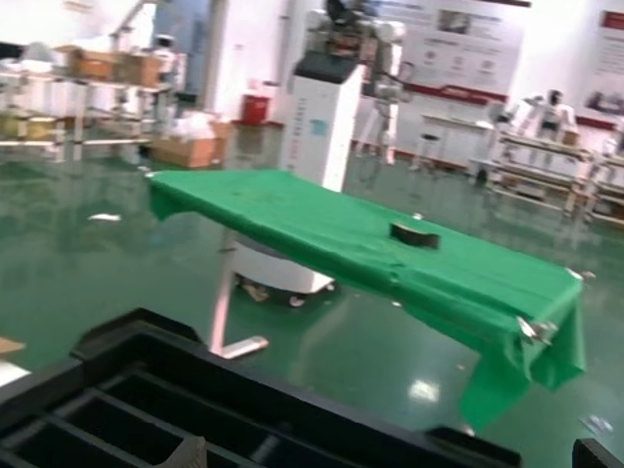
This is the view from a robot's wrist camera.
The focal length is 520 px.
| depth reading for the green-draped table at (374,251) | 1.3 m. |
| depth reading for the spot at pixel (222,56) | 7.0 m. |
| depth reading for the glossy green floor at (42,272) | 2.5 m. |
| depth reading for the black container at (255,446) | 0.4 m. |
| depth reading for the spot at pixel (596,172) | 5.7 m. |
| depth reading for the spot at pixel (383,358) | 2.3 m. |
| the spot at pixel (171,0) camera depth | 6.1 m. |
